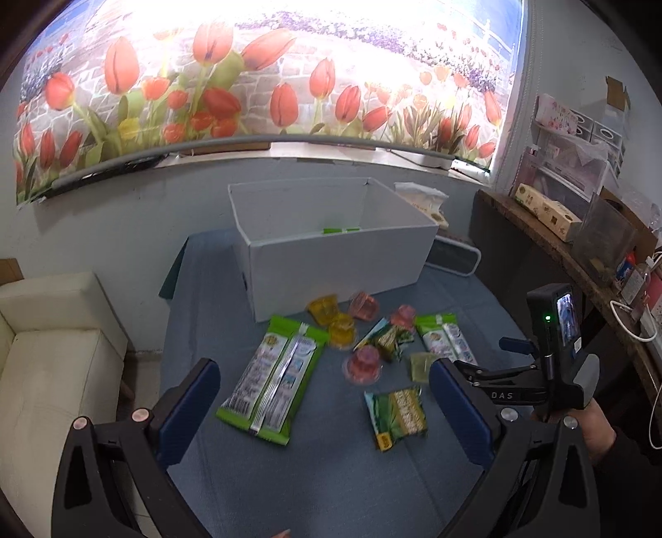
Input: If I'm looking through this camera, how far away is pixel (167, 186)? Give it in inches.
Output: 18.5 inches
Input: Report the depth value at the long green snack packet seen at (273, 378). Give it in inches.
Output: 9.9 inches
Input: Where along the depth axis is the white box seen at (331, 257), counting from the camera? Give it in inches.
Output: 12.0 inches
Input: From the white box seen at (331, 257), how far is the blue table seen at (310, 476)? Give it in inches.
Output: 9.6 inches
